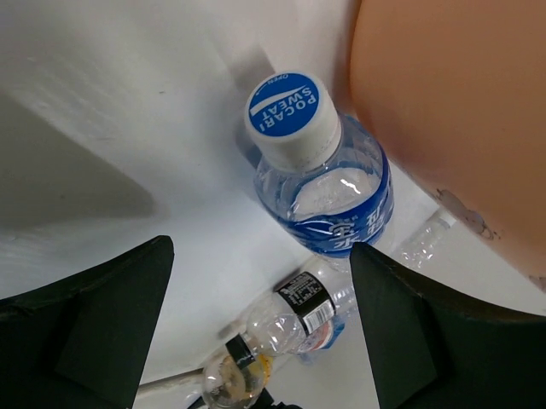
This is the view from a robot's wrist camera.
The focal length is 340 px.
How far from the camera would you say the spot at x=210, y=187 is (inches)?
6.4
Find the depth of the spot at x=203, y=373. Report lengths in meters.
0.380
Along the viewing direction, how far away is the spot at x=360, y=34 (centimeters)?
14.6
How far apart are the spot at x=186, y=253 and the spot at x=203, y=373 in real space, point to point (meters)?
0.252
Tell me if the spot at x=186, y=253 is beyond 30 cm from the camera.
No
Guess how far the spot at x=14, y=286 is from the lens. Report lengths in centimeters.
12.5
